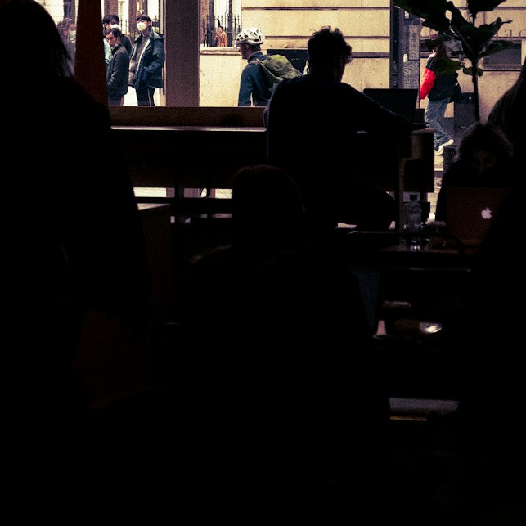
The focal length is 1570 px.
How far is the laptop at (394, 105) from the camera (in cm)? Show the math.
Opposite edges: (363, 90), (414, 121)
Physical size ≈ 32.6 cm
Size in pixels = √((414 - 363)² + (121 - 90)²) = 60 px
Depth = focal length · physical size / size in pixels = 1570 · 32.6 / 60 = 853.0 cm
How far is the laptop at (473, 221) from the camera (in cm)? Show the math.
Opposite edges: (446, 192), (508, 192)
Physical size ≈ 21.3 cm
Size in pixels = 508 - 446 = 62 px
Depth = focal length · physical size / size in pixels = 1570 · 21.3 / 62 = 539.4 cm
